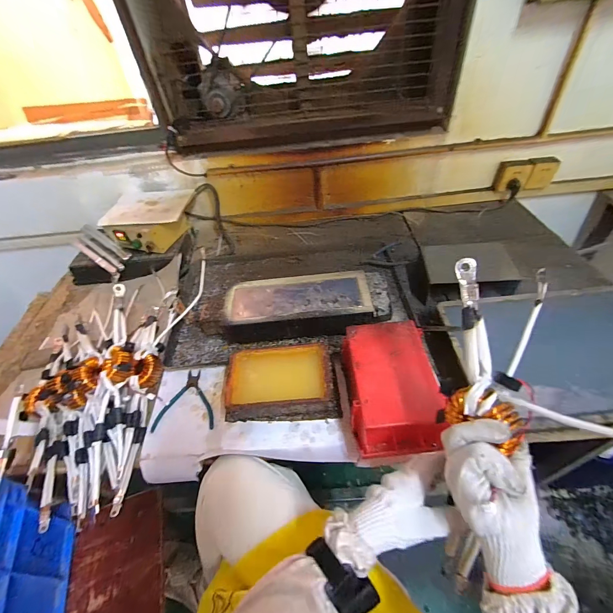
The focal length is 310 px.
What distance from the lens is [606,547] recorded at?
111.8cm

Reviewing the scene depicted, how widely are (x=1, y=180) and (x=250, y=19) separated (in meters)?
0.976

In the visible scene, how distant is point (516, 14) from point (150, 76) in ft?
3.202

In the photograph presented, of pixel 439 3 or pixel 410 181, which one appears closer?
pixel 439 3

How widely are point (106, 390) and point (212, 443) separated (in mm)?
243

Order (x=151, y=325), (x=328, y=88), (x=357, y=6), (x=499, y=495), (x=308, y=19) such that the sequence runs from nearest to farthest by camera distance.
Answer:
(x=499, y=495) → (x=151, y=325) → (x=308, y=19) → (x=328, y=88) → (x=357, y=6)

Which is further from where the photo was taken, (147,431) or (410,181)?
(410,181)

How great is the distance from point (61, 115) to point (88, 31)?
29.4 cm

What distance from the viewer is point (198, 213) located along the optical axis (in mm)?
1139

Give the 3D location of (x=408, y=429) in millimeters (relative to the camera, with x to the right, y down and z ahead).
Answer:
(160, 193, 491)

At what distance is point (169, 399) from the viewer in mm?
665

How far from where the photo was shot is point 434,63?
0.873 metres

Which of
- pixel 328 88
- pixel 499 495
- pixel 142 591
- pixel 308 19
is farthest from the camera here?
pixel 328 88

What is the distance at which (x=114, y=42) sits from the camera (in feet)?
2.886

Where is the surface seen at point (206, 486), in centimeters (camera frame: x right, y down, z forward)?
(-16.8, 30.2, 52.5)

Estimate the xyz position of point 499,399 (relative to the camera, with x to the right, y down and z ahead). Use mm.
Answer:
(215, 103, 348)

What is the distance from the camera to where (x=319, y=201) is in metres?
1.128

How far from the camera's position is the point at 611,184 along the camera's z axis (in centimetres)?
115.1

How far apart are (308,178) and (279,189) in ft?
0.348

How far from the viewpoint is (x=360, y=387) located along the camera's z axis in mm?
532

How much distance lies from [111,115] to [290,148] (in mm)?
595

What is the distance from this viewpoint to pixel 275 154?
1021mm

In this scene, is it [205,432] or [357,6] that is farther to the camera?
[357,6]
